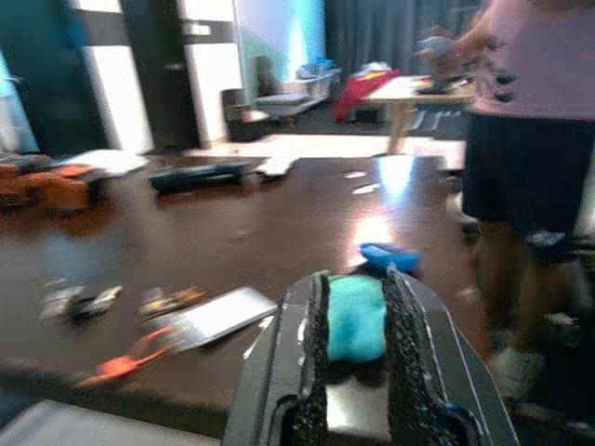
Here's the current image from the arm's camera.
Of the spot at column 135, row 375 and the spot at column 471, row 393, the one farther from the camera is the spot at column 135, row 375.
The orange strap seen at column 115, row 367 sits 337 mm from the camera.
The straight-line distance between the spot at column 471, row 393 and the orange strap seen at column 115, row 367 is 345 mm.
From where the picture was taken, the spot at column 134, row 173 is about 990 mm away.
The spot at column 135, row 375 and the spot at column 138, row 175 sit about 746 mm from each other.
